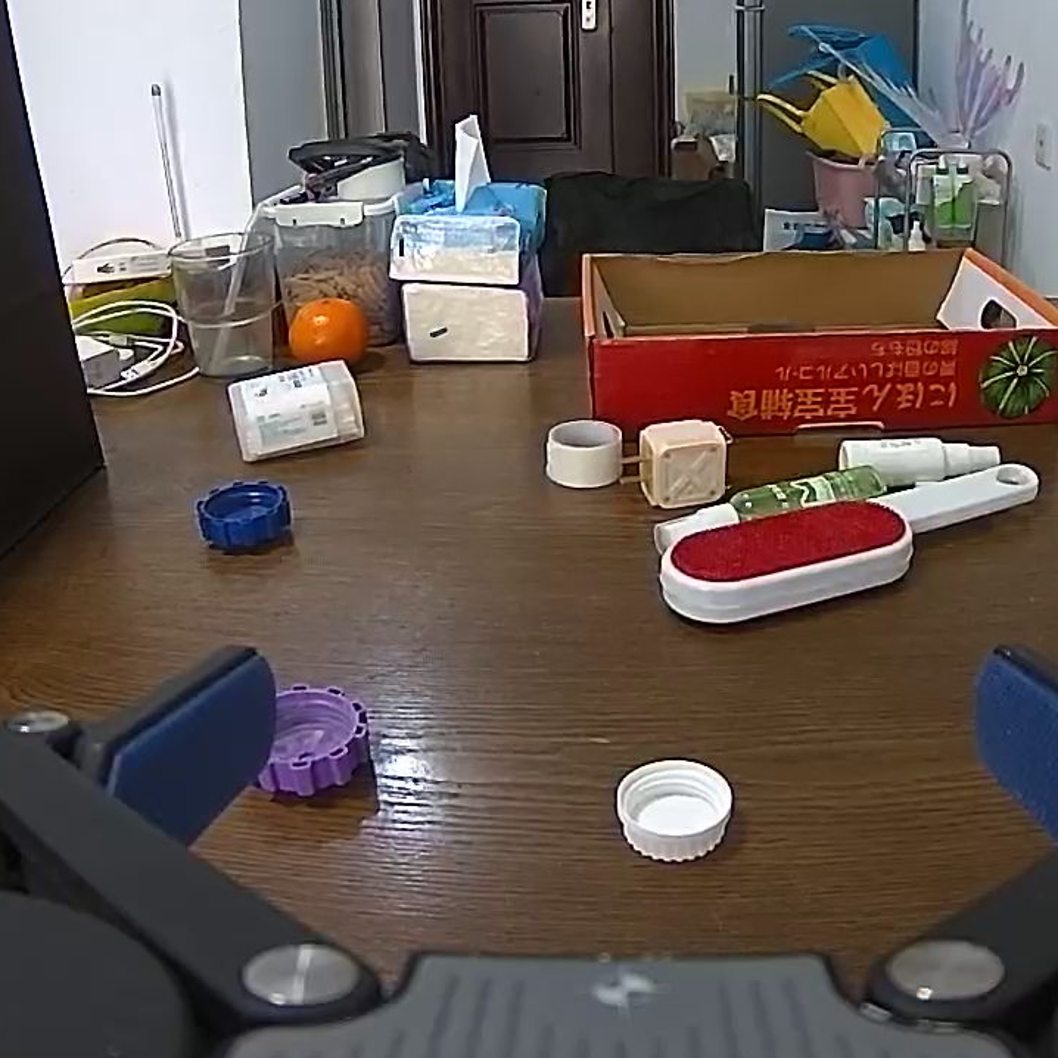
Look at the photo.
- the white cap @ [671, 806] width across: 1.6 in
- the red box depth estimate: 27.2 in
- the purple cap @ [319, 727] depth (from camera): 16.6 in
